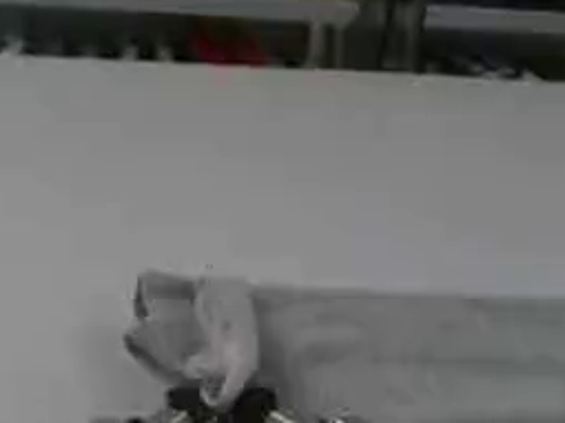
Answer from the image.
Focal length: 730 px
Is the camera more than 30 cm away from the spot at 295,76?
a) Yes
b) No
a
